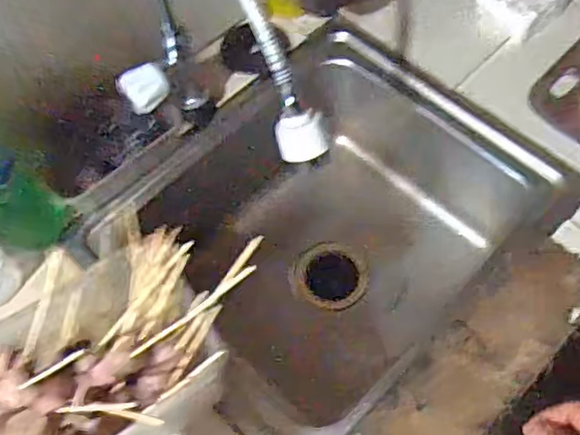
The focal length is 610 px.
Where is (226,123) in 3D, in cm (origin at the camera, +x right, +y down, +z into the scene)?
(-8.2, -12.4, 82.3)

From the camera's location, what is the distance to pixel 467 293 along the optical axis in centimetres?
62.9

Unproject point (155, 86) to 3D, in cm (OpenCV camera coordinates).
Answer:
(-14.8, -14.5, 70.1)

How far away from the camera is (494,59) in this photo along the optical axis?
0.79 metres

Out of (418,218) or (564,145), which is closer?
(564,145)

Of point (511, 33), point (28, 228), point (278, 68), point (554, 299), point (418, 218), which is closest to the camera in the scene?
point (278, 68)

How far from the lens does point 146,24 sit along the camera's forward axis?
2.354 feet

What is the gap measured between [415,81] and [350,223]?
0.22 metres

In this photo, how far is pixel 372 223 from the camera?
0.88m

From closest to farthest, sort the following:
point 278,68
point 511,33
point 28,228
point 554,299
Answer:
point 278,68
point 554,299
point 28,228
point 511,33

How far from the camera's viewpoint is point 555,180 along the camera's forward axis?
2.279 feet

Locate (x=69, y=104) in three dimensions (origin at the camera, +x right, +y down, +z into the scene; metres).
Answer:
(-0.234, -0.120, 0.683)

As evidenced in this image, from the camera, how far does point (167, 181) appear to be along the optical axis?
76.7 centimetres

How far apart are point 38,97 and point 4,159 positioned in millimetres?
72

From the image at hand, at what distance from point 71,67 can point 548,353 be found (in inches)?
23.09

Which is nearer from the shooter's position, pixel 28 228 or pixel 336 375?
pixel 28 228

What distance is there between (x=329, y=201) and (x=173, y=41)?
1.071ft

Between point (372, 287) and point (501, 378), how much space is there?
28.0 cm

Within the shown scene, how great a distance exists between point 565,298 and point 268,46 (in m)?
0.40

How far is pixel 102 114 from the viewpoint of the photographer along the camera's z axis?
709 mm

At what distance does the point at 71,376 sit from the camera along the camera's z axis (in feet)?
1.64

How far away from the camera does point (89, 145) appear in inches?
27.88

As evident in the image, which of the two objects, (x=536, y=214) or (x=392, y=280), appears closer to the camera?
(x=536, y=214)
